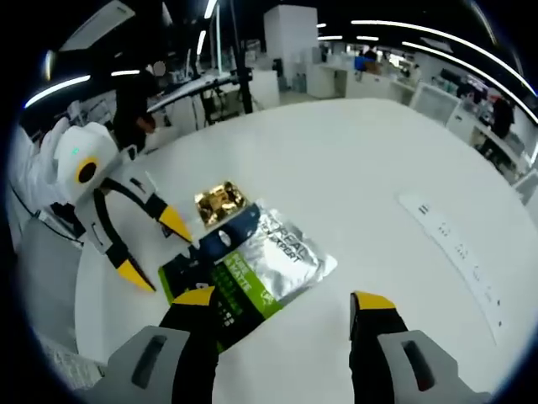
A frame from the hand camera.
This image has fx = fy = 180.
**Question:** Does the gold packet fit in 14 cm of space side to side? Yes or no?
**Answer:** Yes.

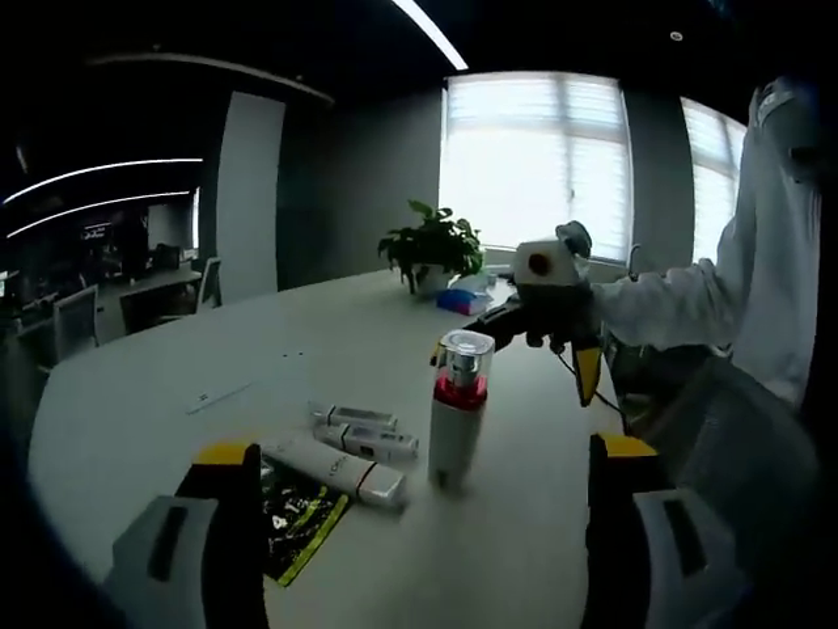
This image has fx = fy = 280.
**Question:** Does the white bottle fit in 9 cm of space side to side? Yes or no?
**Answer:** Yes.

